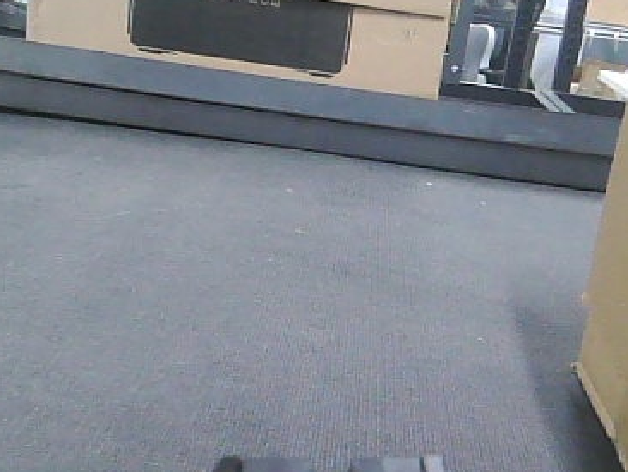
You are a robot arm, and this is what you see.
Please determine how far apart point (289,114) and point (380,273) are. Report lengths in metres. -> The distance is about 0.373 metres.
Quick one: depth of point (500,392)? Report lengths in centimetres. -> About 49.0 centimetres from the camera.
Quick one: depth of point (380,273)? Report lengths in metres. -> 0.644 metres from the camera.
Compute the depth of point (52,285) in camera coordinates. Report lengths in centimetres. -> It's about 55.0 centimetres away.
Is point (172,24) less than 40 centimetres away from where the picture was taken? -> No
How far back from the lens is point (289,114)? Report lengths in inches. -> It's 38.2 inches away.
